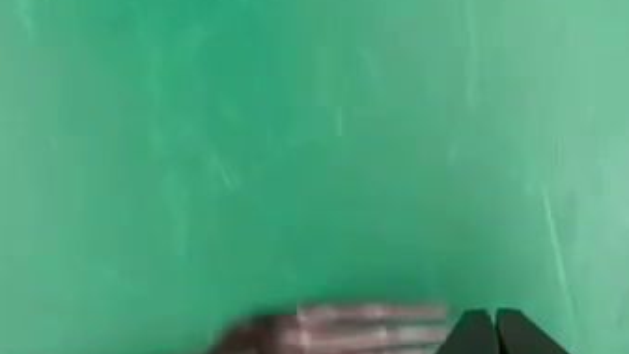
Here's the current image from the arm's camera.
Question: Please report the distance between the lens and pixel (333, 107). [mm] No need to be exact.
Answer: 178 mm

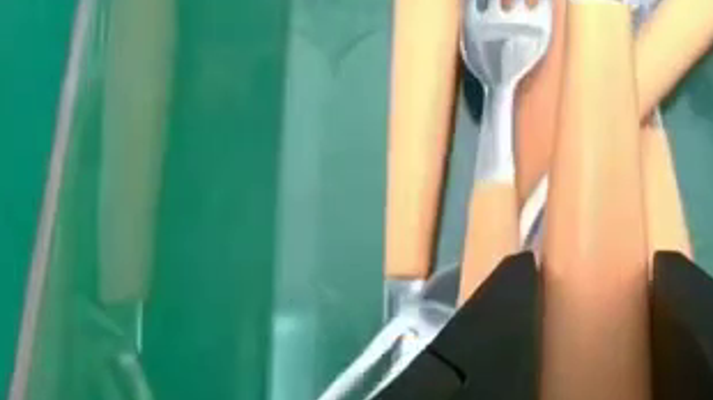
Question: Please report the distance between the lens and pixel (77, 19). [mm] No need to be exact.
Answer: 238 mm

